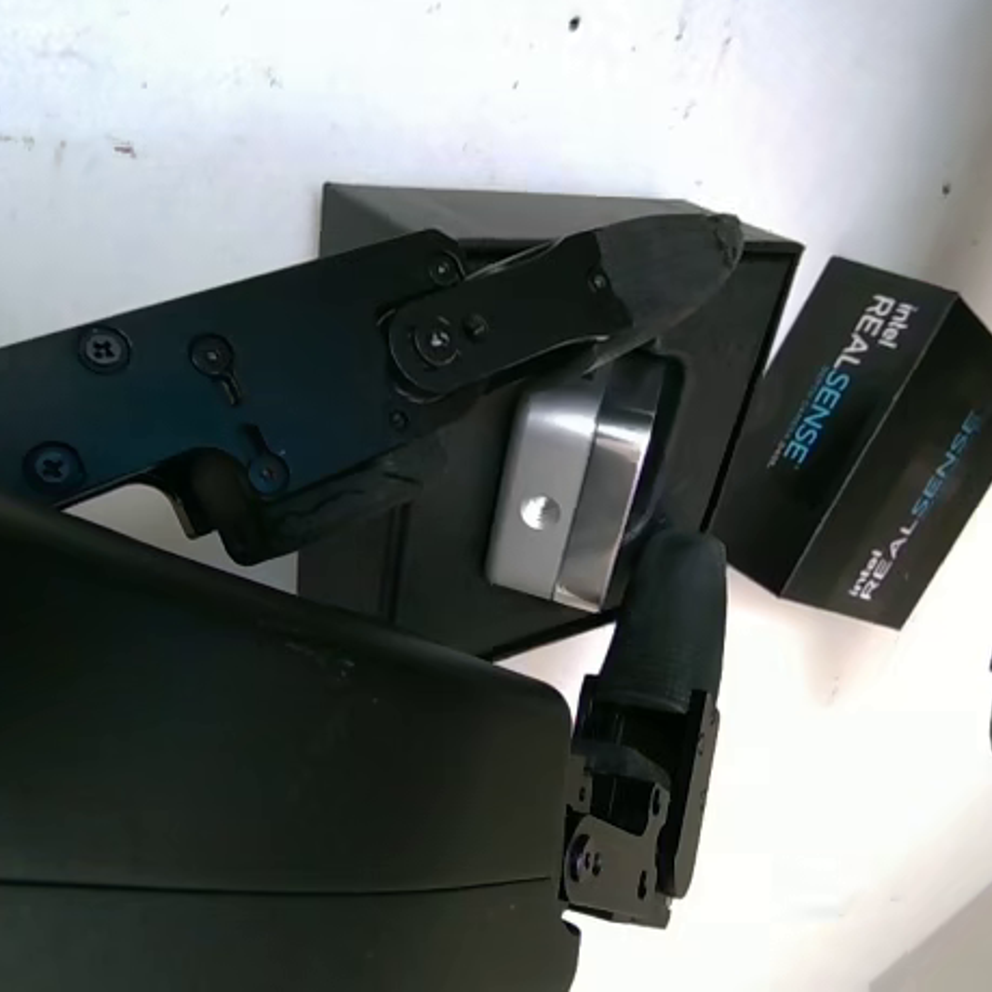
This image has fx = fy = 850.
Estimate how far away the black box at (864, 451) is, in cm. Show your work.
Physical size ≈ 8.3 cm
Endpoints: (780, 595), (956, 295)
Size in the image = √((956 - 780)² + (595 - 295)²) = 348 px
Distance from the camera = focal length · physical size / size in the image = 850 · 8.3 / 348 = 20.3 cm
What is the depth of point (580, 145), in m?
0.166
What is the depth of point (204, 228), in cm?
13.4
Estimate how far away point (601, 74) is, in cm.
16.3
